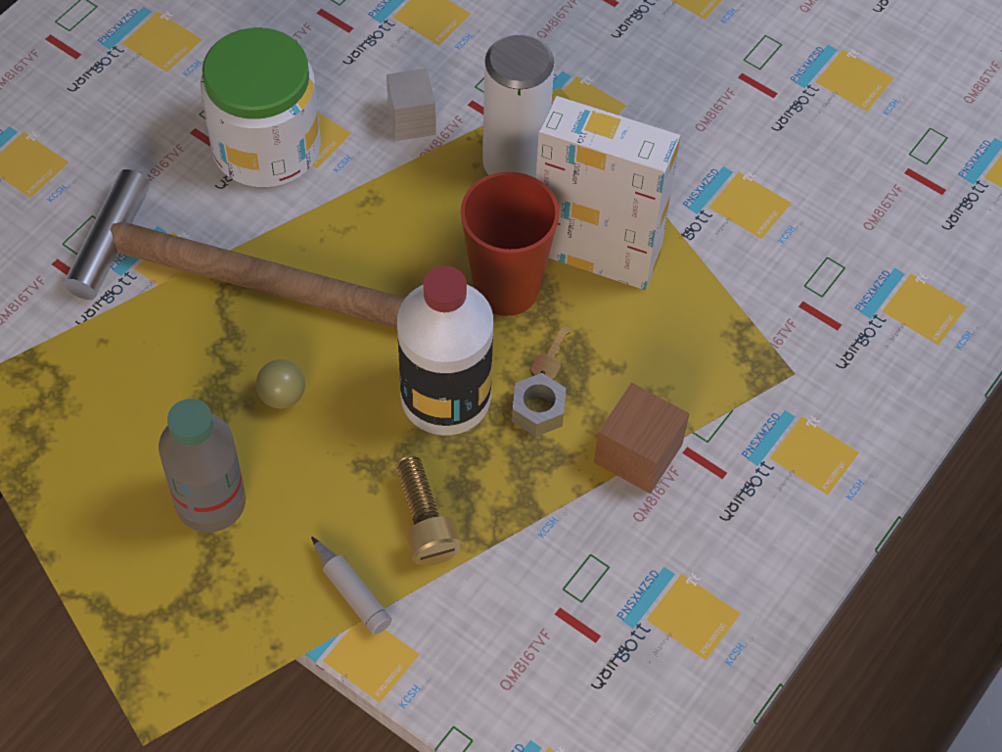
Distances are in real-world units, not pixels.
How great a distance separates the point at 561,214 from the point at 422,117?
170 millimetres

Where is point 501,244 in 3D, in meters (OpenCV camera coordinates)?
(0.000, -0.103, 1.462)

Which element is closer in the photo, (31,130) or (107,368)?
(107,368)

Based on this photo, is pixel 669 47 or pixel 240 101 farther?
pixel 669 47

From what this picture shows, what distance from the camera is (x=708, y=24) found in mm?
1614

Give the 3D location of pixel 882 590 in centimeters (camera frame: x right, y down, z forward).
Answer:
(43.6, 24.6, 213.1)

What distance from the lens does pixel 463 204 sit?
4.541 feet

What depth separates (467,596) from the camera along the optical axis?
4.396 feet

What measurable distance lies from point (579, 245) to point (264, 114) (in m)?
0.264

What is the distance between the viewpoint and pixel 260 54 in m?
1.455

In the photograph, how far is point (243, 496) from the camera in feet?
4.461

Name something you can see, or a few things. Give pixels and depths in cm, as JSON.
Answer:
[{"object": "key", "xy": [549, 359], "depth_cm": 143.6}, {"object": "block", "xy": [641, 438], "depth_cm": 135.2}]

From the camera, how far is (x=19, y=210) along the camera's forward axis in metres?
1.501

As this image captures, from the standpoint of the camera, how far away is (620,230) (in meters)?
1.418

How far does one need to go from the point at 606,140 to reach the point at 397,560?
1.116 ft

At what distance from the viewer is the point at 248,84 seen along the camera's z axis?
144.0 centimetres

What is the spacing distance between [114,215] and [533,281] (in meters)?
0.337

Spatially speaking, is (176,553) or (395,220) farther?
(395,220)
